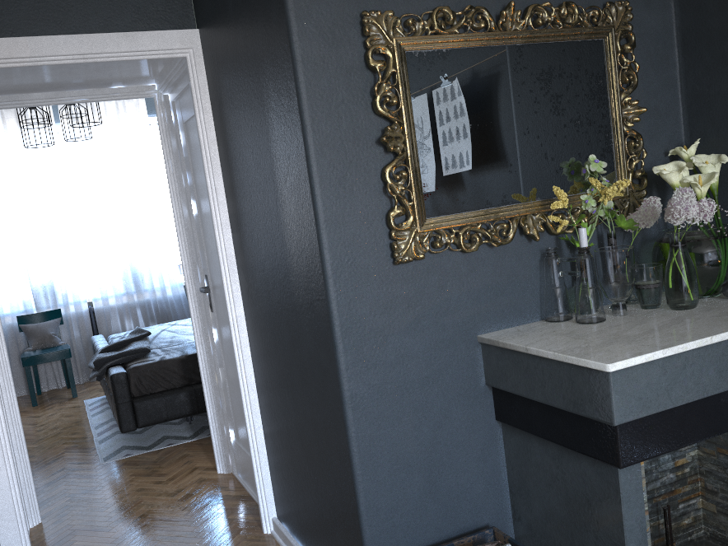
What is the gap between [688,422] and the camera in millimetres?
2052

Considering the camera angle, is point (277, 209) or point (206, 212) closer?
point (277, 209)

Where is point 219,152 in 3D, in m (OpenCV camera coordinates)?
(-0.63, -0.52, 3.15)

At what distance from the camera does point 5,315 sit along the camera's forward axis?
22.9ft

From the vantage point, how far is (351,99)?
2227 mm

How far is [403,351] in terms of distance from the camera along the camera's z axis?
234cm

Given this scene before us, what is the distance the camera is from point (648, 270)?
8.05 ft

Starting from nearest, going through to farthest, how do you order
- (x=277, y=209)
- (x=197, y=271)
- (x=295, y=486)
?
(x=277, y=209)
(x=295, y=486)
(x=197, y=271)

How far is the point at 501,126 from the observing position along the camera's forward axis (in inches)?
95.6

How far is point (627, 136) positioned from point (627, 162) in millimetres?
93

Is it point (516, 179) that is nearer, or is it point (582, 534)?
point (582, 534)

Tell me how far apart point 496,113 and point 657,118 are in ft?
2.35

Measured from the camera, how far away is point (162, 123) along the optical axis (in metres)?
4.00

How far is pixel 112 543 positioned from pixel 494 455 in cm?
204

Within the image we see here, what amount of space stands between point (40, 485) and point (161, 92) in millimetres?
2498

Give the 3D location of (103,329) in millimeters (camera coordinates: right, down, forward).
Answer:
(-2652, 578, 7355)

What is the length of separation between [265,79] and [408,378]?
1086mm

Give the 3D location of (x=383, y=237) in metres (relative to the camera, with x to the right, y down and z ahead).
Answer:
(0.06, -0.11, 2.29)

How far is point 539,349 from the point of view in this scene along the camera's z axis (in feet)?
7.04

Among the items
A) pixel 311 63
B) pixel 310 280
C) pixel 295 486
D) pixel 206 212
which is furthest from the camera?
pixel 206 212

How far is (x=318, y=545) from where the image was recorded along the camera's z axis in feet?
9.18

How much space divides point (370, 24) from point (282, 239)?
30.4 inches

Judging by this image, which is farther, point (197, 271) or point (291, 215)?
point (197, 271)
